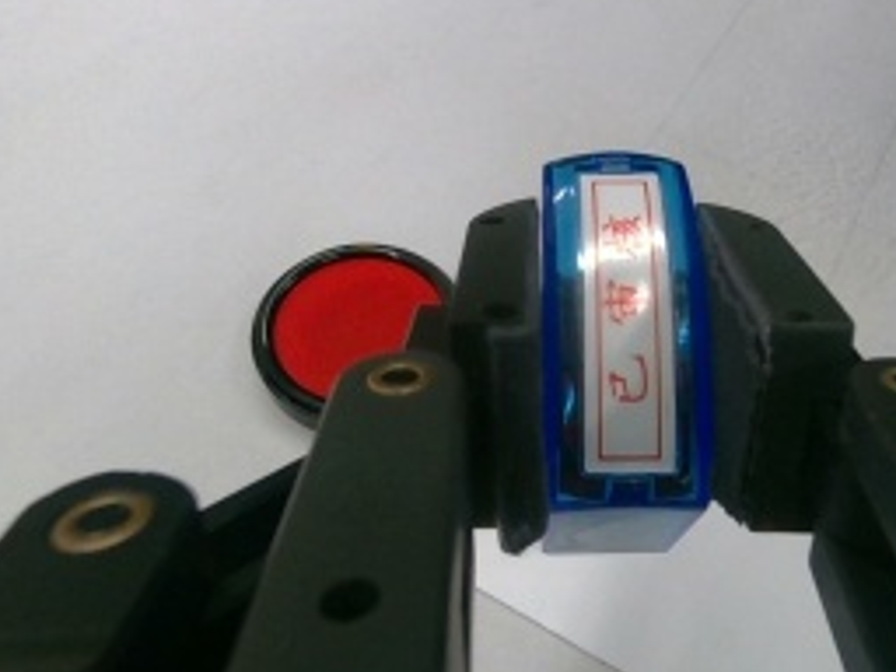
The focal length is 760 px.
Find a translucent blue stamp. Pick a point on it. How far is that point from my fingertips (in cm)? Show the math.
Where the fingertips would meet: pixel (597, 306), depth ≈ 10.8 cm
Translucent blue stamp: pixel (628, 362), depth ≈ 10.1 cm
Ahead = object depth - fingertip depth = 10.1 - 10.8 = -0.7 cm
Right of the fingertips ≈ 0.4 cm
Down from the fingertips ≈ 0.8 cm
Straight-line distance = √(ahead² + right² + down²) = √((-0.7)² + 0.4² + 0.8²) = 1.1 cm
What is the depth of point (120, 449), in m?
0.228
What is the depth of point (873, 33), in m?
0.385
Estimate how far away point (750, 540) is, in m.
0.236
